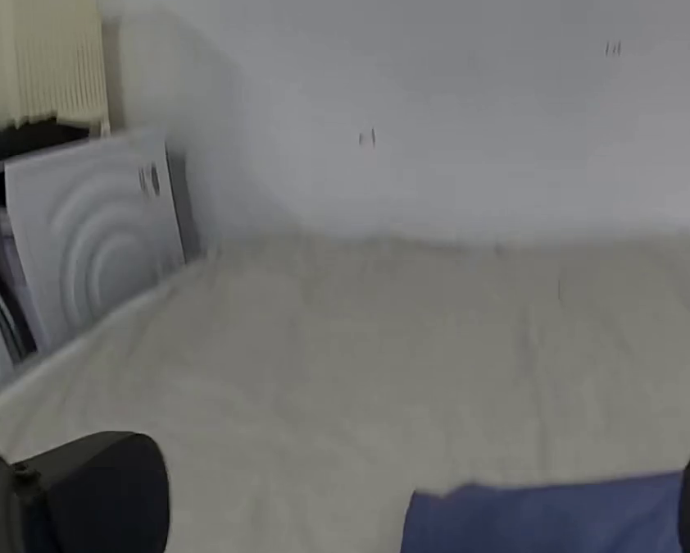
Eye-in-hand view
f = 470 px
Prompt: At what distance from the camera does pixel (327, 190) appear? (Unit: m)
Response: 1.285

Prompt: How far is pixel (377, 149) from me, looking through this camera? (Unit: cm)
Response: 119.0

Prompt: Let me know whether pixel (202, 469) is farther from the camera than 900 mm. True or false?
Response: false

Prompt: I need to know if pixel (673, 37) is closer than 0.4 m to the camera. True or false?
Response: false

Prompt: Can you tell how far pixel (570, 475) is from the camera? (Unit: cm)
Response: 40.2

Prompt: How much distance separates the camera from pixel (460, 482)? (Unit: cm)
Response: 42.9

